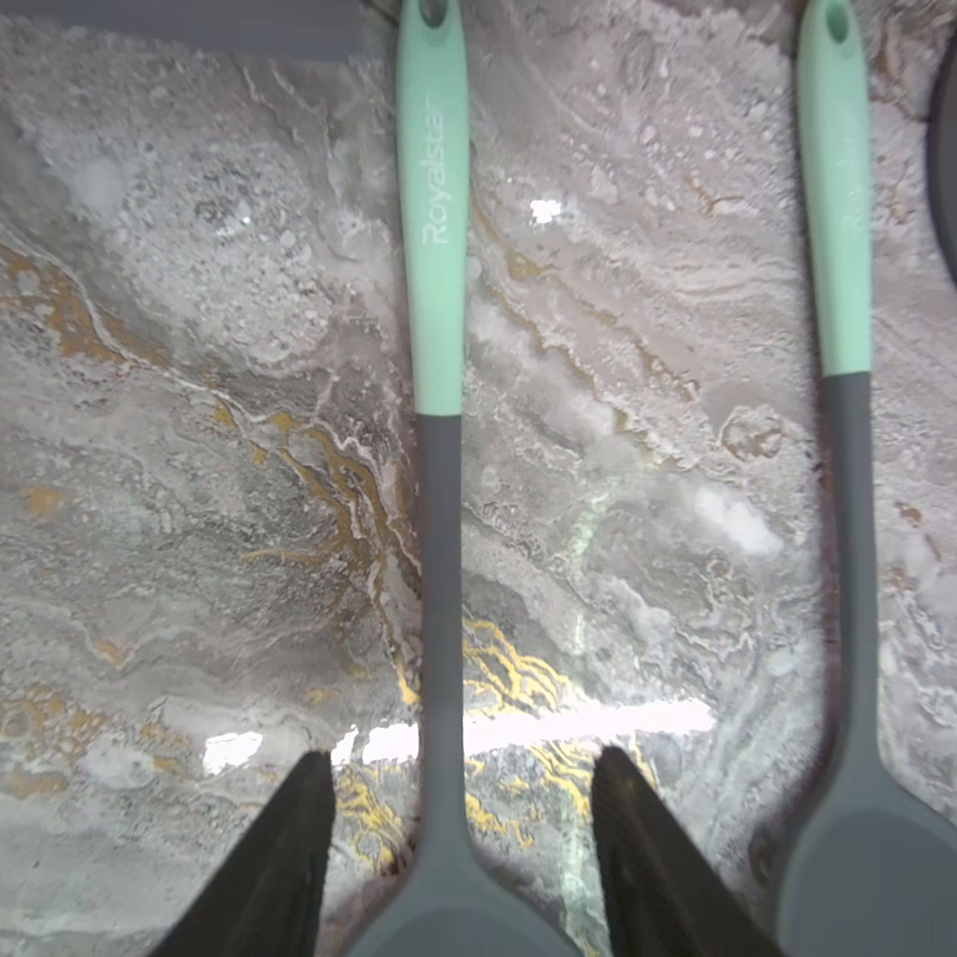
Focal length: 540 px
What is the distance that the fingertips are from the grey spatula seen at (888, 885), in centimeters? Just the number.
16.6
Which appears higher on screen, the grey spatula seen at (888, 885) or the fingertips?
the fingertips
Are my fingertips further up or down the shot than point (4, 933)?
up
